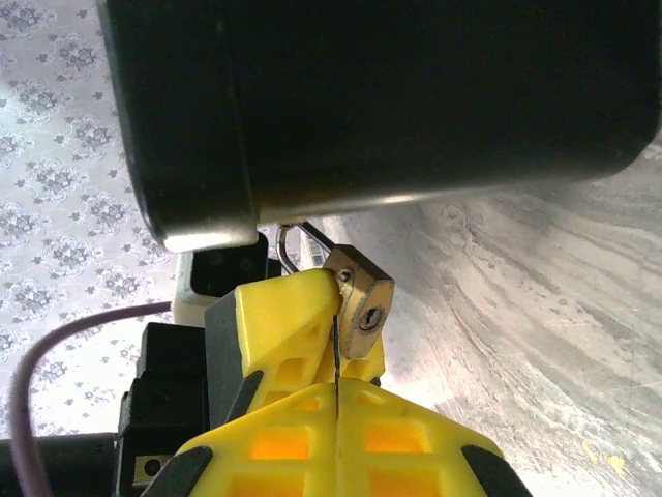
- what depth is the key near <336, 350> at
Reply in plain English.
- About 131 mm.
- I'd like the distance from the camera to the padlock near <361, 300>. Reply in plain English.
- 121 mm from the camera.
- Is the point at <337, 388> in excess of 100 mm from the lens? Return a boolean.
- false
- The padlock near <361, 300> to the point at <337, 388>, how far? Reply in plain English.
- roughly 39 mm
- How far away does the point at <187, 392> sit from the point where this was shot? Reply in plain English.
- Looks like 164 mm.
